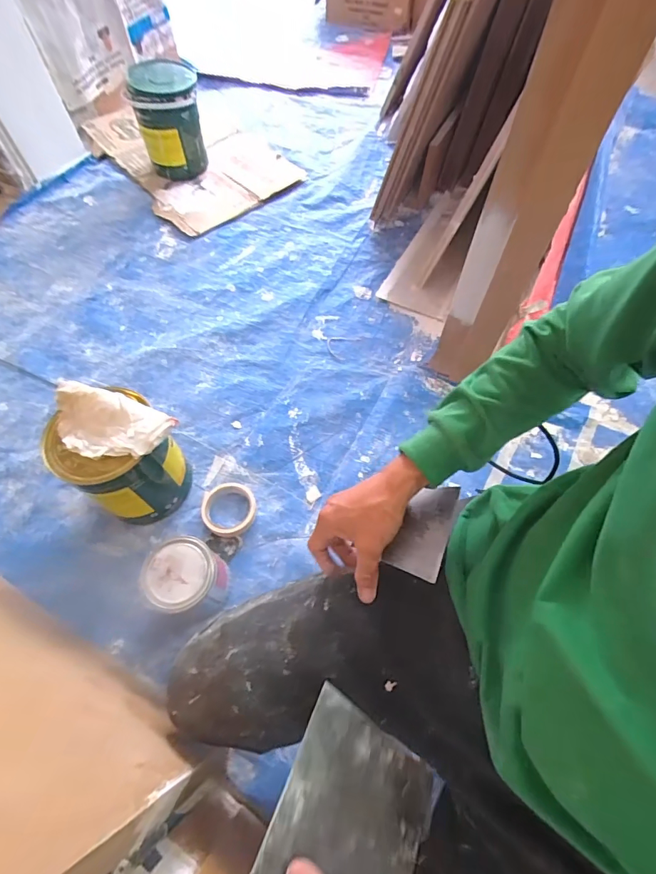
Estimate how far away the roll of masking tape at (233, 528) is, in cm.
76.8
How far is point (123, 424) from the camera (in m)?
0.608
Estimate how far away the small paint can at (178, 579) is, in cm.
66.4
